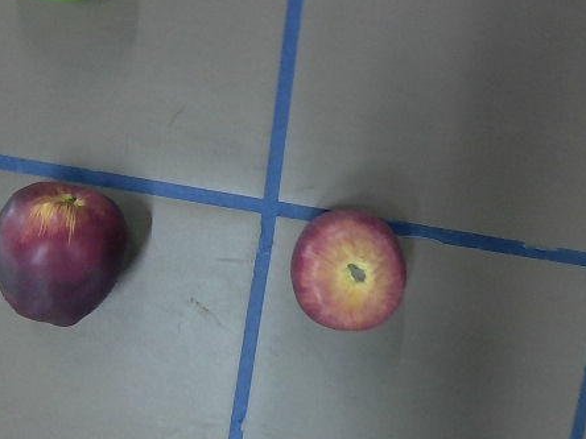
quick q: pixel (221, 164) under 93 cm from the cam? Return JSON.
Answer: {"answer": true}
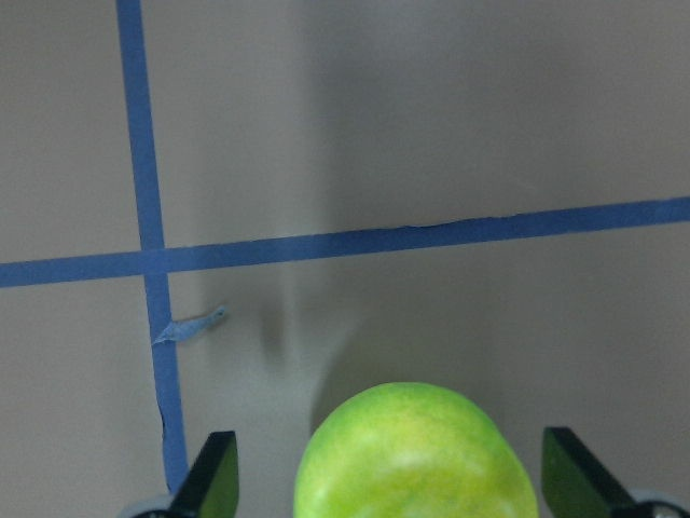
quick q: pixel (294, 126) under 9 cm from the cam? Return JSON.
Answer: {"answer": false}
